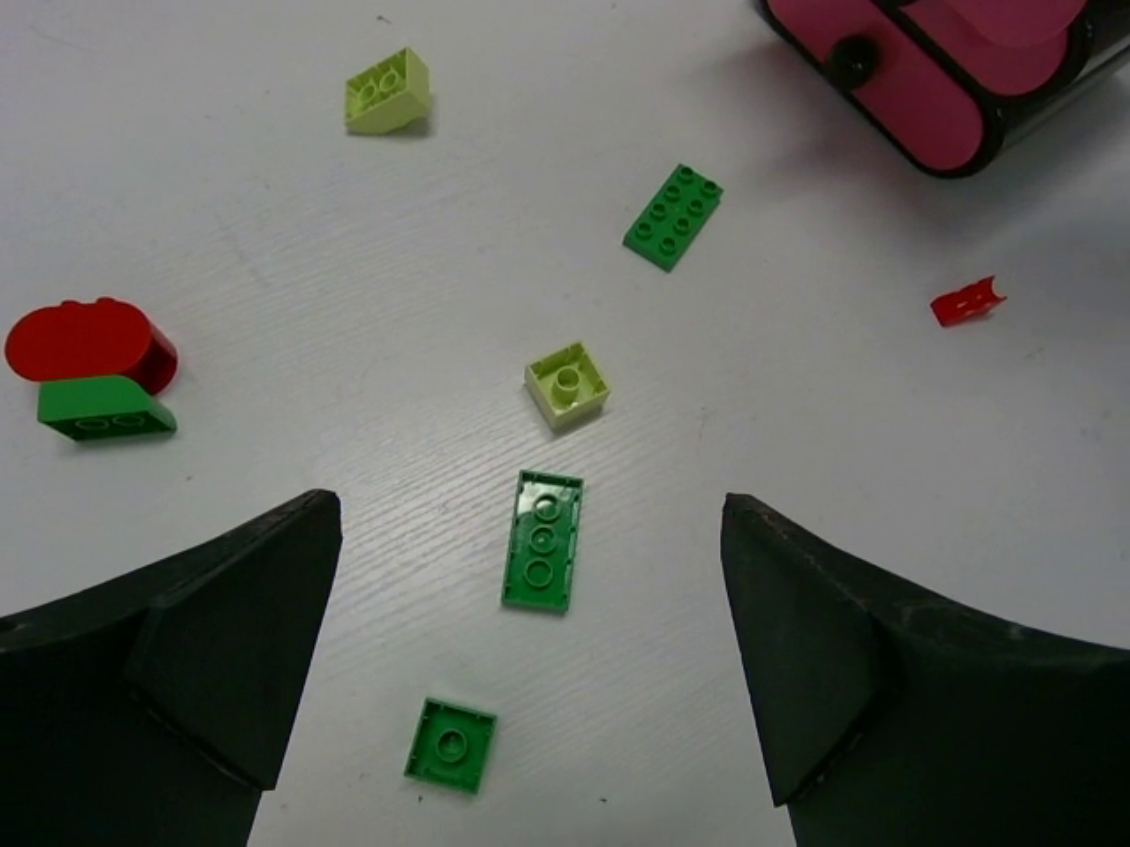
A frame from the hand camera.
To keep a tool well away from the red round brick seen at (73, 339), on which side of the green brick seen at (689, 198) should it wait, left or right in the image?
Right

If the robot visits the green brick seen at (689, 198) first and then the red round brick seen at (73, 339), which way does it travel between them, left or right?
Left

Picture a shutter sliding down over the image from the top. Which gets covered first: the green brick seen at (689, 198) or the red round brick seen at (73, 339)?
The green brick

